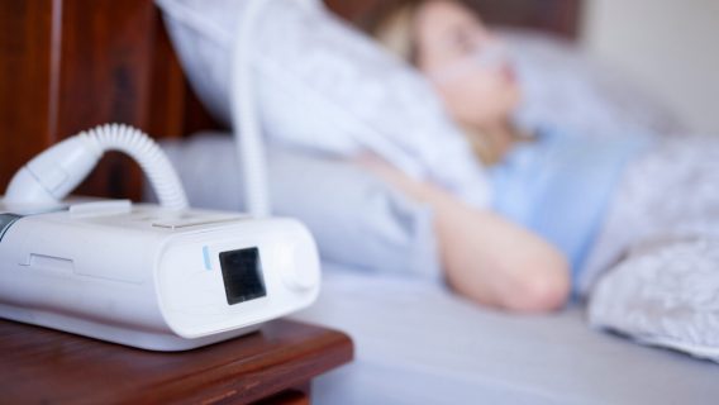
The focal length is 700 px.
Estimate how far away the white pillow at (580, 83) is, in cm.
146.3
